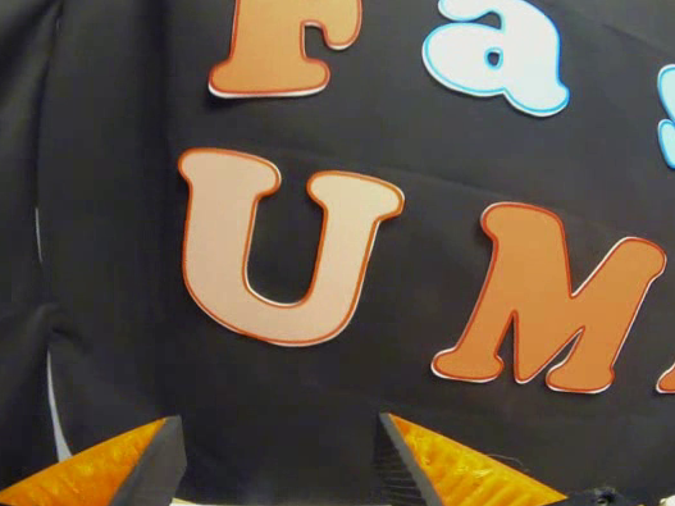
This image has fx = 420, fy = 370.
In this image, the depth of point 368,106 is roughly fifty-two centimetres.
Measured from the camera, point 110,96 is fifty-seven centimetres away.
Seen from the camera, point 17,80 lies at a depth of forty-six centimetres.
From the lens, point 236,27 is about fifty-two centimetres away.
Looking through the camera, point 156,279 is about sixty-four centimetres away.
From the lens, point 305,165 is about fifty-four centimetres away.
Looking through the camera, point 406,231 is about fifty-four centimetres away.
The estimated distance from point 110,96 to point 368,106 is forty-three centimetres.
